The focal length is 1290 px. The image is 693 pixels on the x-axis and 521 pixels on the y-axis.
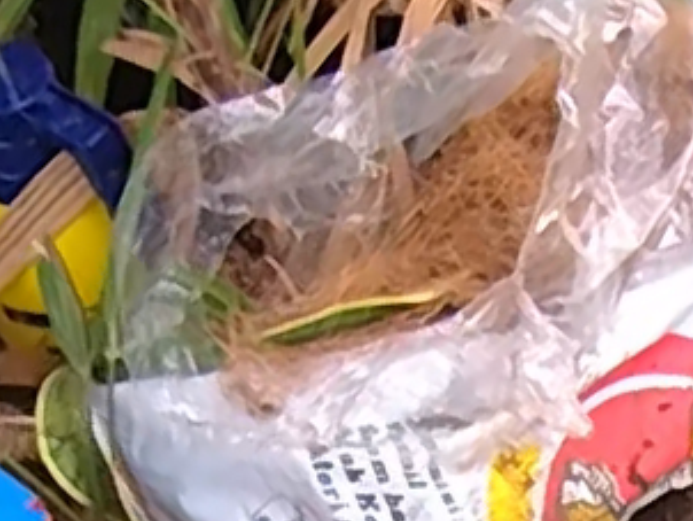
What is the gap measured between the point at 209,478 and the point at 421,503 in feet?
0.350

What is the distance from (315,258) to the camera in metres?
0.666

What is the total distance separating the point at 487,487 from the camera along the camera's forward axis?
0.611 meters

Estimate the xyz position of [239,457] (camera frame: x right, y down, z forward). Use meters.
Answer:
(-0.052, 0.096, 0.633)

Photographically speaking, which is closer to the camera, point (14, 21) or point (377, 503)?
point (377, 503)

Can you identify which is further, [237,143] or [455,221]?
[455,221]

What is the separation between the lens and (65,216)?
799 mm

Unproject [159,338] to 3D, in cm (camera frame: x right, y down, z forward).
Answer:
(-8.8, 3.7, 62.2)

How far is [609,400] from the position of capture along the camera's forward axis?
0.655 metres

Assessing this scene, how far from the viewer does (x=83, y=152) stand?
2.488 ft

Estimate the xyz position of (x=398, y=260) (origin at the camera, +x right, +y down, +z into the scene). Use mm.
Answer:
(28, 0, 694)

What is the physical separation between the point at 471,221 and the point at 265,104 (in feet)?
0.478

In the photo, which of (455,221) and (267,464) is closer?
(267,464)

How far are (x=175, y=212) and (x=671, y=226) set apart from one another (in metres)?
0.242

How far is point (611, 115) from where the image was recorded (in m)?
0.649

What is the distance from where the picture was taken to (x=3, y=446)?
77.8 cm

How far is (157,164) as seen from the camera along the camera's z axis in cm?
60.7

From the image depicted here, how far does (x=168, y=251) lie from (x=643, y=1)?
0.918 ft

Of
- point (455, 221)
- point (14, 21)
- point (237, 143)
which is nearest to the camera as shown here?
point (237, 143)

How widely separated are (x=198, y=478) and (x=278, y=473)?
44 mm

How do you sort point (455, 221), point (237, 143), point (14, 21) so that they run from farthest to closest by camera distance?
point (14, 21) → point (455, 221) → point (237, 143)

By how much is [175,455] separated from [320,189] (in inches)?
6.17

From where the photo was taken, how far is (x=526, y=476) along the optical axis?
24.57 inches
